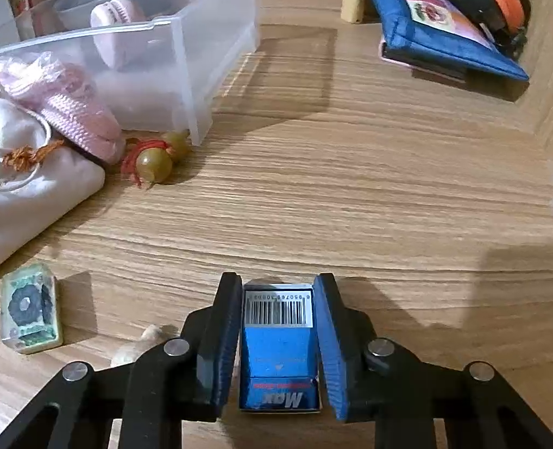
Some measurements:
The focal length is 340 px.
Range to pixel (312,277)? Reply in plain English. 13.7 cm from the camera.
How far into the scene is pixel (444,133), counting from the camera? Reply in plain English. It's 19.9 cm away.
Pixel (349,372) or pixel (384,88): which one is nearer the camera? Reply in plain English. Pixel (349,372) is in front.
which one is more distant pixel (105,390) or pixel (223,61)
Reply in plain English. Pixel (223,61).
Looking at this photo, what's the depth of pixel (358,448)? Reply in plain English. Approximately 9.4 cm.
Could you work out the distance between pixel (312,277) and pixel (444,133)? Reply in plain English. ~14.1 cm
